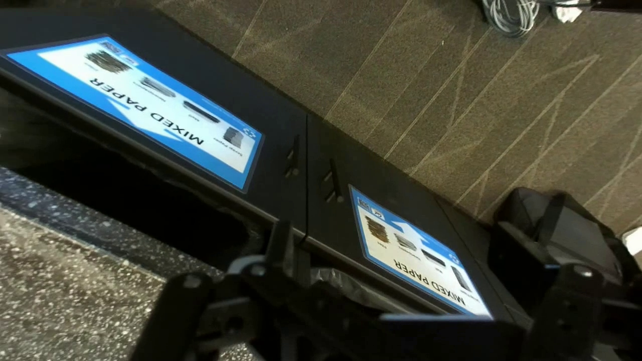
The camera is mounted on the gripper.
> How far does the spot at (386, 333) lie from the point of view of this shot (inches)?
3.1 in.
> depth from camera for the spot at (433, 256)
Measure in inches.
26.5 in.
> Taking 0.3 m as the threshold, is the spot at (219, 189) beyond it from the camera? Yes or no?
Yes.
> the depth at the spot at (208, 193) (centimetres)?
43.3 cm.
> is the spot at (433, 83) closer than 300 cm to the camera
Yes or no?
Yes.
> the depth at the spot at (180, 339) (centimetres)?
8.5 cm.
